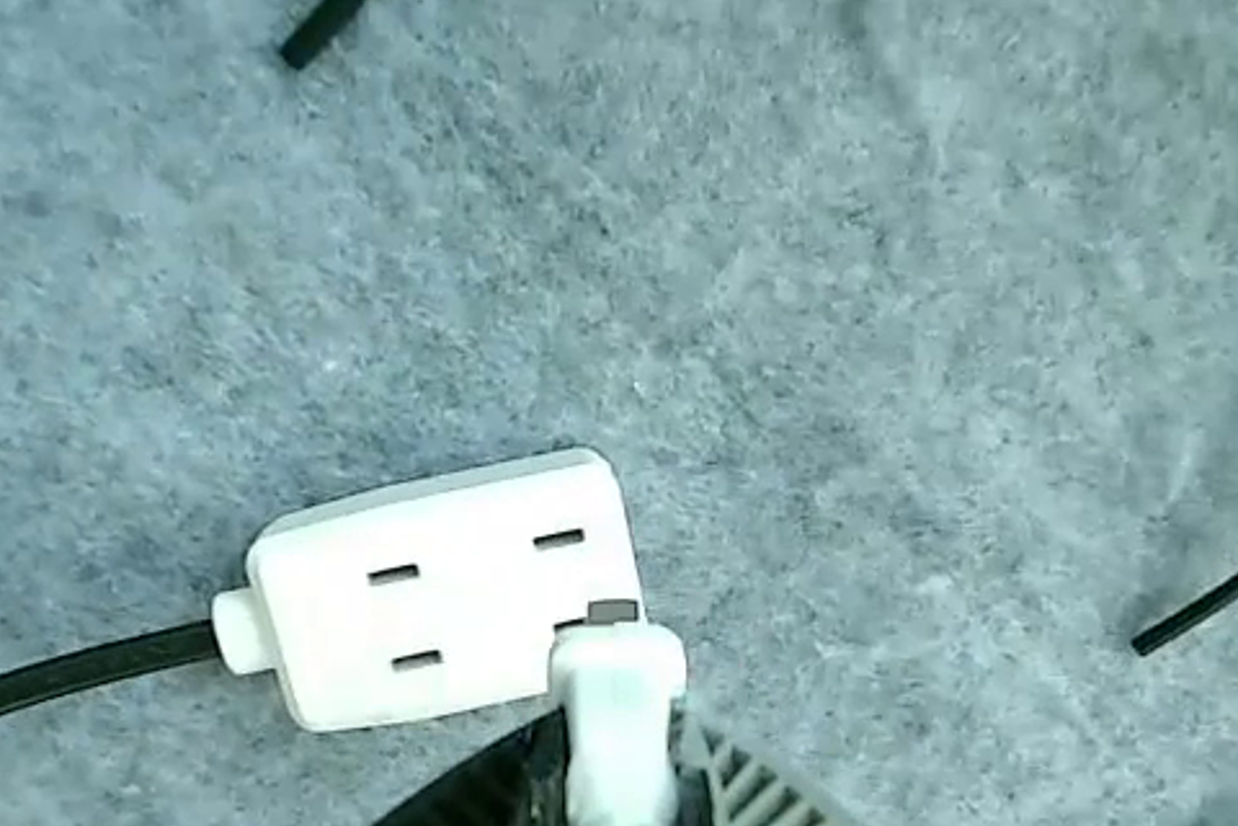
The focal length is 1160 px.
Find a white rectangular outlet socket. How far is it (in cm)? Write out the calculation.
Location: (437, 592)
Edge pixels: (217, 642), (633, 555)
Apparent size = √((633 − 217)² + (642 − 555)²) = 425 px
True size ≈ 5.7 cm
Distance from the camera = focal length × true size / apparent size = 1160 × 5.7 / 425 = 15.6 cm
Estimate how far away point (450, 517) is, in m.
0.148
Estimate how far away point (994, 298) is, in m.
0.169
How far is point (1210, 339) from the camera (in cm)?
17.7
